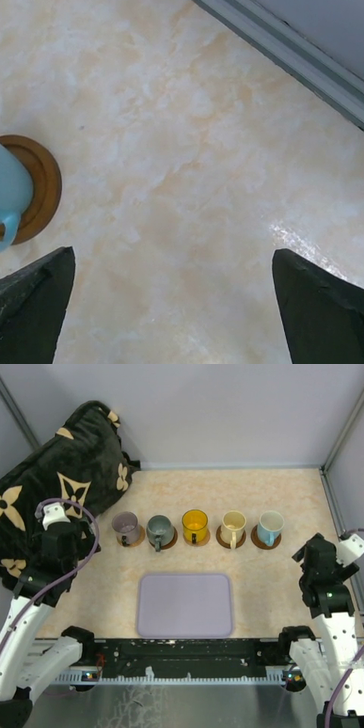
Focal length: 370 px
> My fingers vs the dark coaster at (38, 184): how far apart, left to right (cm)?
left 13.3 cm
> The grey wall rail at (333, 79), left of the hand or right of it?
right
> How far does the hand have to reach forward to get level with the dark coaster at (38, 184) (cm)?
16.0 cm
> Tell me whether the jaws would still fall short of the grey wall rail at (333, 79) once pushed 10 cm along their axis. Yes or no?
yes
